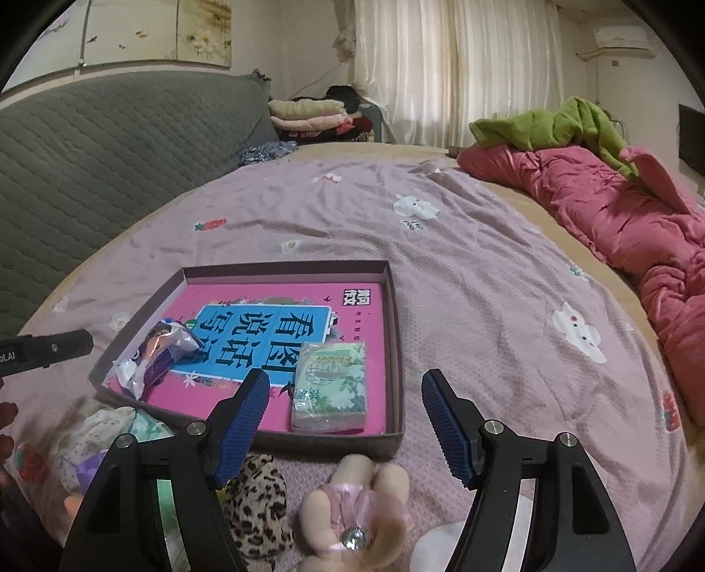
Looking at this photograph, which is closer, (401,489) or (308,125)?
(401,489)

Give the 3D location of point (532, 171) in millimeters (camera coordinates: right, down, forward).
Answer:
(585, -413, 643)

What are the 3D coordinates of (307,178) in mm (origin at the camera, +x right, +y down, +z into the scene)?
(-115, -348, 710)

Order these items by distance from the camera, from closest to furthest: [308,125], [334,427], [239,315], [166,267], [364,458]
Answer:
[364,458] < [334,427] < [239,315] < [166,267] < [308,125]

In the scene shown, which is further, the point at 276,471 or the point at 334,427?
the point at 334,427

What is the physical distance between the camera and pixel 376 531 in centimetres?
10.8

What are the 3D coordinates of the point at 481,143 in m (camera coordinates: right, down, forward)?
(0.467, -0.554, 0.752)

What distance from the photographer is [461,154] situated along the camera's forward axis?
34.50 inches

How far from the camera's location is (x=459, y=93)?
6.038ft

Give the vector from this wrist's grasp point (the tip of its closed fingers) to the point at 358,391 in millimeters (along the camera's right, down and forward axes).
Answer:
(6, 24, 48)

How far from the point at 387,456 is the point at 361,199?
0.515m

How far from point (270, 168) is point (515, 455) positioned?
3.249 feet

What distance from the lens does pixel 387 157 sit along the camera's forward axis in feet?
3.321

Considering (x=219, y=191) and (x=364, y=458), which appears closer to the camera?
(x=364, y=458)

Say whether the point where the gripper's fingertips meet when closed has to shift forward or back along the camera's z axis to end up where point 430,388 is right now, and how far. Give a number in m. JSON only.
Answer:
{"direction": "back", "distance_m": 0.025}

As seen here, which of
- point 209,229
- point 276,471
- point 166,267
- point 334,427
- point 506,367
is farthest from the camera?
point 209,229

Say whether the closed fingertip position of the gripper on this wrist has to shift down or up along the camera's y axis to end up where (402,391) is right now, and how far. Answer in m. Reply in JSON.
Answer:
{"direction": "down", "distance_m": 0.025}

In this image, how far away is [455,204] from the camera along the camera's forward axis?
53.0 centimetres

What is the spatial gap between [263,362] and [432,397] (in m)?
0.179

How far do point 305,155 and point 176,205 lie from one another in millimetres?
743

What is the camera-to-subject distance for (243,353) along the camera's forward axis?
0.249 metres

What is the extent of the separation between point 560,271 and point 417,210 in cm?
29.6

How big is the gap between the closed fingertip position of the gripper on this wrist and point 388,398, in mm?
80

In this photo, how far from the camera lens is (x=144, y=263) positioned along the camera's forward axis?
407 millimetres

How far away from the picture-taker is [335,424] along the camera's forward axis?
169 millimetres

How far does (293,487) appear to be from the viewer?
149 mm

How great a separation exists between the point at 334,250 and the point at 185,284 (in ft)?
0.760
